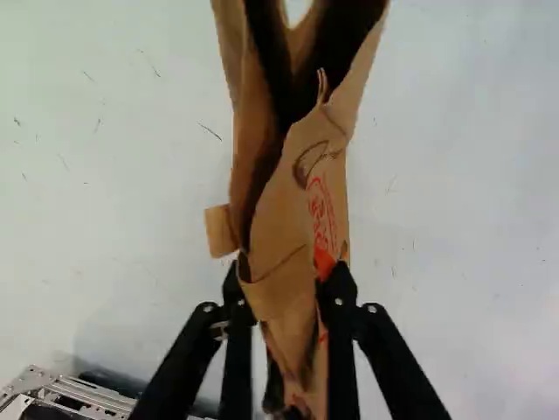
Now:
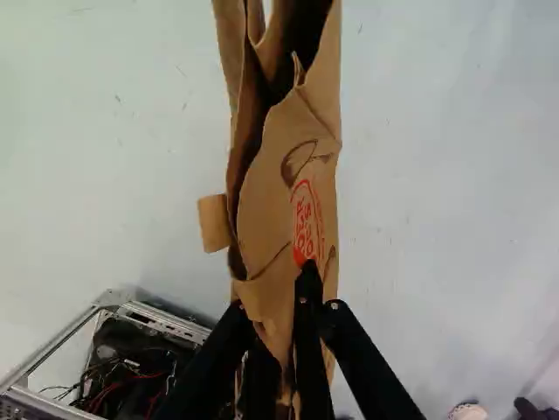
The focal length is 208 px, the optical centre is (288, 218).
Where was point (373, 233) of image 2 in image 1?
[369, 265]
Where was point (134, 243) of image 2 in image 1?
[59, 303]
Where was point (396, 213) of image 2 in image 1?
[398, 239]
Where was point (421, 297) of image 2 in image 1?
[438, 339]
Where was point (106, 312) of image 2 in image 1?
[25, 398]
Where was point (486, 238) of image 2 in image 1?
[513, 259]
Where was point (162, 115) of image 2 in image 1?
[70, 135]
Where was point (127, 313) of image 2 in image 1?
[54, 398]
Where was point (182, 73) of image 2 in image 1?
[88, 78]
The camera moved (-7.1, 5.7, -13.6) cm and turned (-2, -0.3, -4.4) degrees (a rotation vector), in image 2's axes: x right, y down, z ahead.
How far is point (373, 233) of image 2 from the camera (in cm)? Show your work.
Same point in image 1: (369, 265)
Lens distortion: small
With the camera's turn undone = (369, 265) rotated by (2, 0.3, 4.4) degrees = (366, 264)
Shift in y = 264 - 233 = 31 px
Pixels from centre = 264 - 218 = 46 px
Depth = (focal length * move down - pixels from centre * move ahead) / shift = (208 * 5.7 - 46 * (-13.6)) / 31 = (1185.6 - (-625.6)) / 31 = 1811.2 / 31 = 58.4 cm
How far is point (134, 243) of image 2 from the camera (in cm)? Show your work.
Same point in image 1: (59, 303)
Lens distortion: too large to triangulate
Depth by eye ~ 56.2 cm
